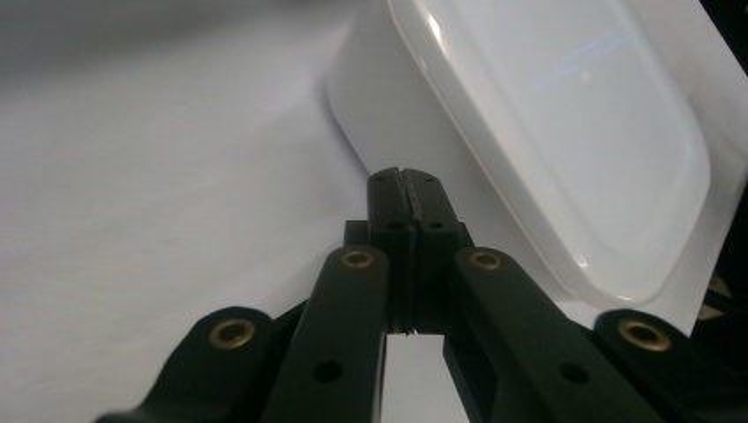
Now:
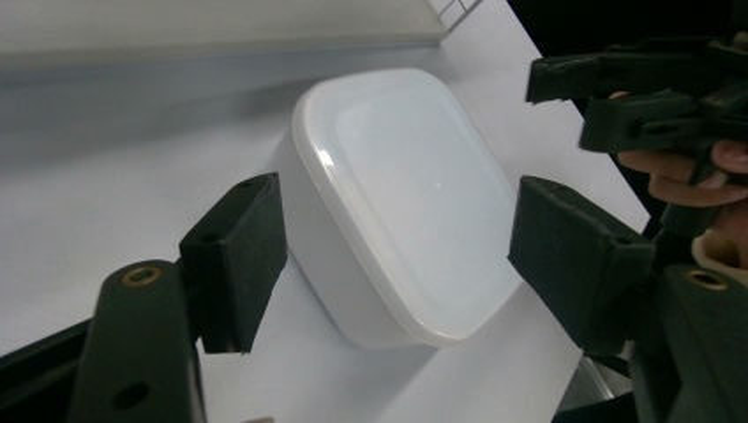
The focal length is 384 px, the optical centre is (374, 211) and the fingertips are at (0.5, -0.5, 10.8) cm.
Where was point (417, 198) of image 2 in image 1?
[563, 92]
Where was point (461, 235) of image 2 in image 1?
[623, 148]
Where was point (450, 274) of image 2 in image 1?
[619, 206]
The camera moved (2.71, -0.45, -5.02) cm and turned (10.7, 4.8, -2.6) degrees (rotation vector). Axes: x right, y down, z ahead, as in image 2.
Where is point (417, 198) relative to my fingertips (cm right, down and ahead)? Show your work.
Same point in image 1: (563, 92)
Lens distortion: small
With the camera's turn undone = (563, 92) rotated by (-10.7, -4.8, 2.6) degrees = (522, 177)
Parallax in x = 522 - 417 = 105 px
Pixels from centre = 522 - 374 = 148 px
Depth = (focal length × move right - pixels from centre × move ahead) / parallax = (384 × 2.71 - 148 × (-5.02)) / 105 = (1040.64 - (-742.96)) / 105 = 1783.6 / 105 = 17.0 cm
Right of the camera = (x - centre x) × depth / focal length = (417 - 374) × 17.0 / 384 = 1.9 cm
Down from the camera = (y - centre y) × depth / focal length = (198 - 211) × 17.0 / 384 = -0.6 cm
Offset = (right, down, depth) - fingertips = (1.9, -0.6, 17.0) - (0.5, -0.5, 10.8) = (1.4, -0.1, 6.2) cm
If I closed now, would that point be between the fingertips? no
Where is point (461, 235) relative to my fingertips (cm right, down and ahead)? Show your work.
Same point in image 1: (623, 148)
Lens distortion: small
With the camera's turn undone = (623, 148) rotated by (-10.7, -4.8, 2.6) degrees = (578, 232)
Parallax in x = 578 - 461 = 117 px
Pixels from centre = 578 - 374 = 204 px
Depth = (focal length × move right - pixels from centre × move ahead) / parallax = (384 × 2.71 - 204 × (-5.02)) / 117 = (1040.64 - (-1024.08)) / 117 = 2064.72 / 117 = 17.6 cm
Right of the camera = (x - centre x) × depth / focal length = (461 - 374) × 17.6 / 384 = 4.0 cm
Down from the camera = (y - centre y) × depth / focal length = (235 - 211) × 17.6 / 384 = 1.1 cm
Offset = (right, down, depth) - fingertips = (4.0, 1.1, 17.6) - (0.5, -0.5, 10.8) = (3.5, 1.6, 6.8) cm
If I closed now, would that point be between the fingertips? no
